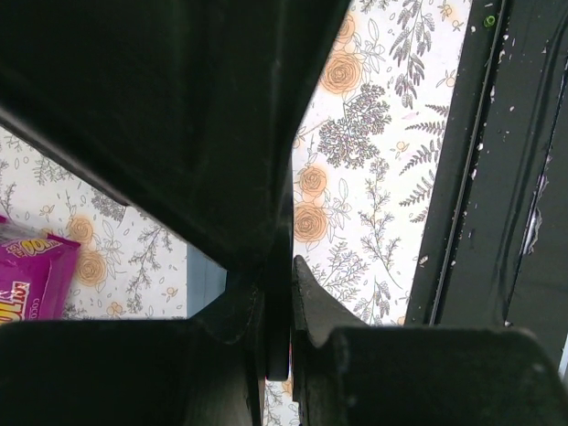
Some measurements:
How far from the camera would you say the spot at column 83, row 302 is (millimetres)?
around 380 millimetres
How far from the camera would you say the spot at column 202, row 228 is (millimetres)?
around 64 millimetres
How far from the camera would you say the spot at column 26, row 200 is (millimetres)?
around 375 millimetres
How far from the camera would you say the spot at column 37, row 244 is (millimetres)?
around 335 millimetres
How far from the camera would you say the spot at column 63, row 313 is (millimetres)?
around 379 millimetres
How far from the camera would you say the spot at column 536, row 141 is (millimetres)?
around 328 millimetres
Based on this photo, what's the distance between the spot at column 263, row 77 and the spot at column 83, row 302 (millimetres)?
around 400 millimetres
